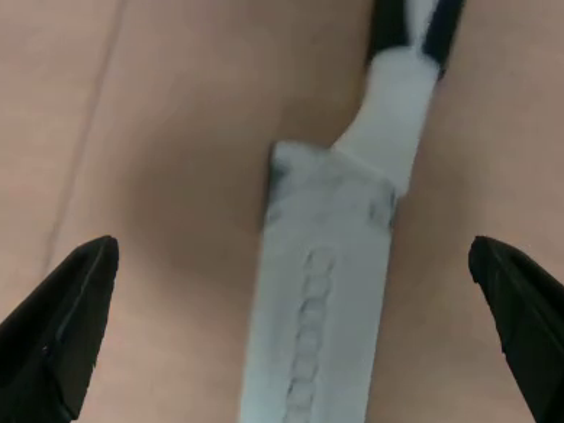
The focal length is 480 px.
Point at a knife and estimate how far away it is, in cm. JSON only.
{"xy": [308, 377], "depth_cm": 17.9}
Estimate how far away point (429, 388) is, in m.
0.192
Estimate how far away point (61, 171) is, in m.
0.201
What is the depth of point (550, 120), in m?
0.206
